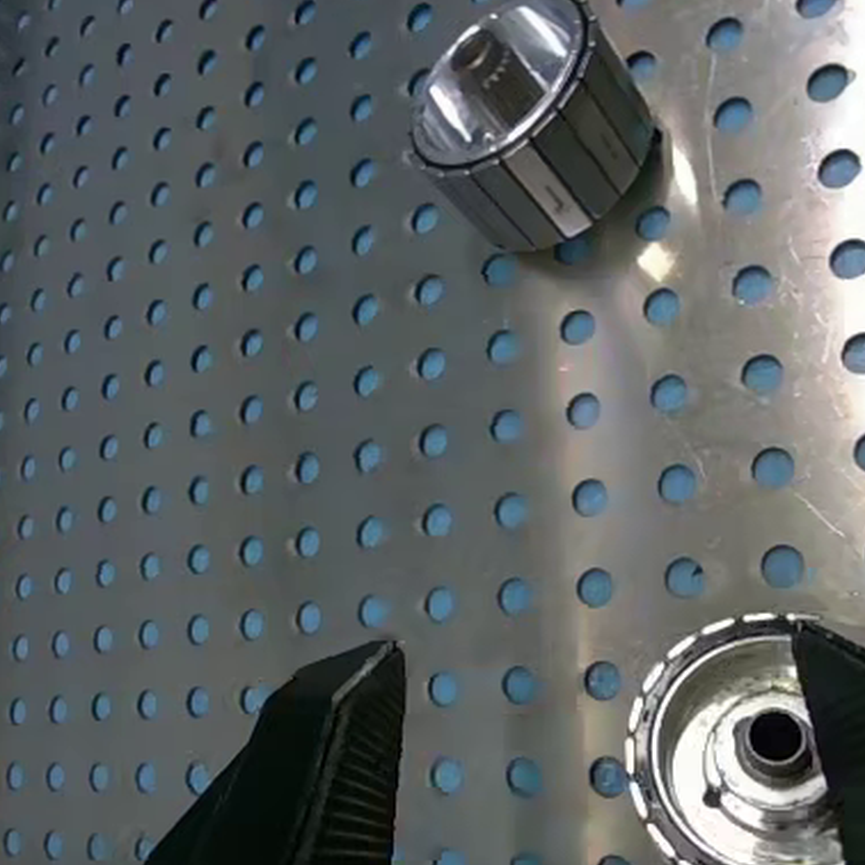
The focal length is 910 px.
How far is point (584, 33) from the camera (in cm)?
15.9
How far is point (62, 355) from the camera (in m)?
0.27
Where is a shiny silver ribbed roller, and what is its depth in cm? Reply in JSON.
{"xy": [532, 120], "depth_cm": 16.1}
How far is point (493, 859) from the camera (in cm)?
17.8
